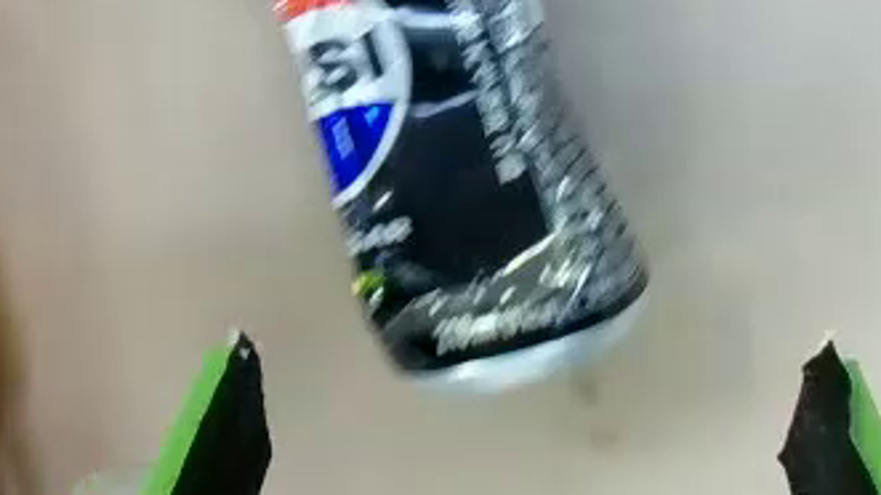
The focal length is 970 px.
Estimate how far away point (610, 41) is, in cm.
19.5
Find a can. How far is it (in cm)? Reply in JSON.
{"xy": [429, 49], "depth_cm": 15.6}
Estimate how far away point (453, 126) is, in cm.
15.7
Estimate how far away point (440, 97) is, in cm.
15.7
